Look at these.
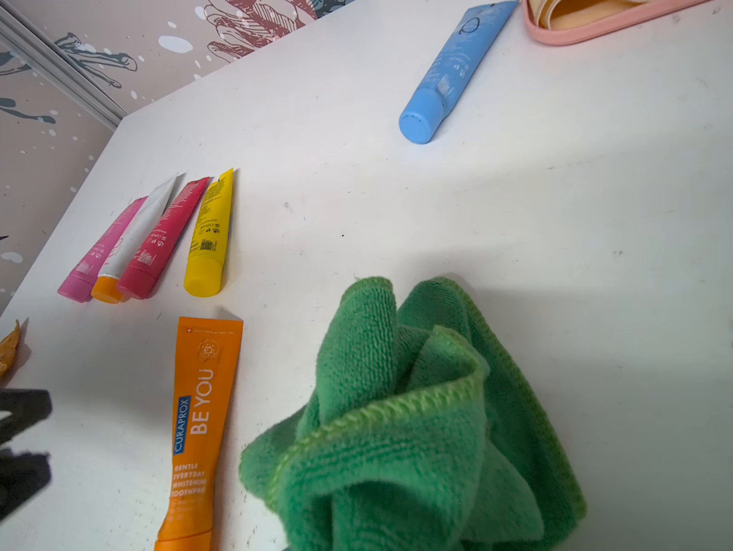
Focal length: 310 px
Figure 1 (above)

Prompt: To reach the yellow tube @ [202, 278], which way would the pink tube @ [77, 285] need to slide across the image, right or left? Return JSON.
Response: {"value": "right"}

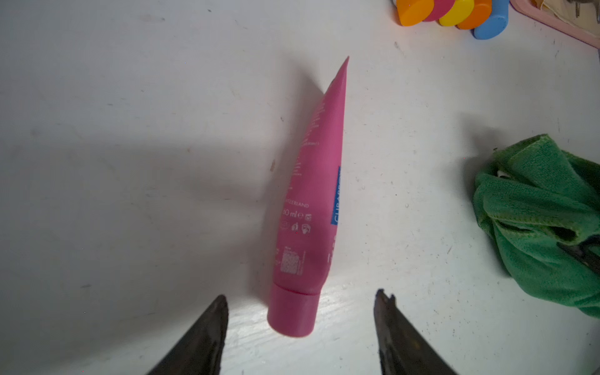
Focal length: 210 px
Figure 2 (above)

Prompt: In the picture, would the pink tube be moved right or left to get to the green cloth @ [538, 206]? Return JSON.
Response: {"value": "right"}

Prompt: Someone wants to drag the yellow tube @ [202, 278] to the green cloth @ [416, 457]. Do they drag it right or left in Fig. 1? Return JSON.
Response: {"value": "right"}

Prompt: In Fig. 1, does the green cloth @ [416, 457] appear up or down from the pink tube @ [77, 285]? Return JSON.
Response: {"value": "down"}

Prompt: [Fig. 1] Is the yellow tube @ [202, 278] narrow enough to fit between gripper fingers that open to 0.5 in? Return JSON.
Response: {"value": false}

